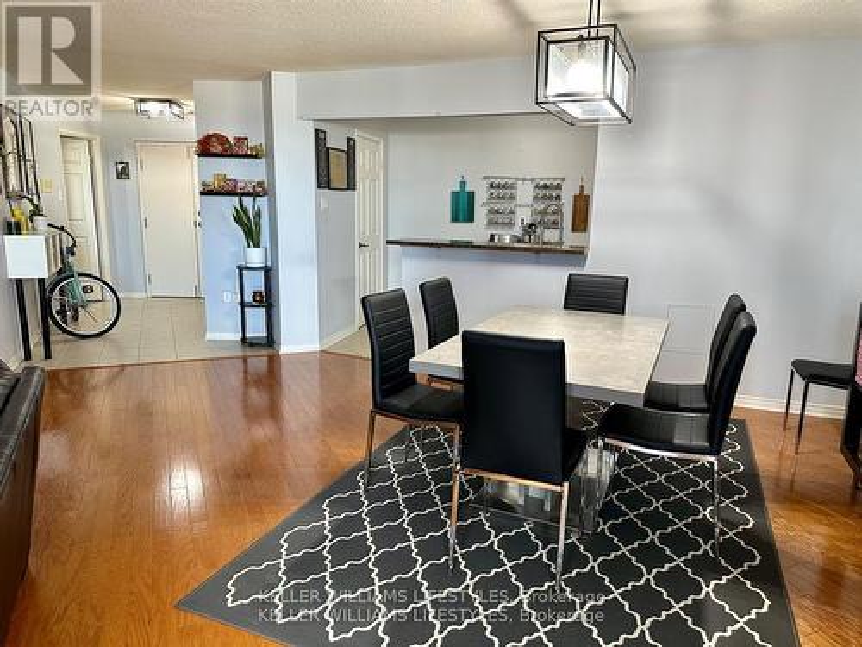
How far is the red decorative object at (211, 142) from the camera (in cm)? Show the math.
Edges: (196, 144), (232, 144)
True size: about 31.3 cm
Apparent size = 232 - 196 = 36 px
Focal length: about 600 px
Depth = focal length * true size / apparent size = 600 * 31.3 / 36 = 521.7 cm
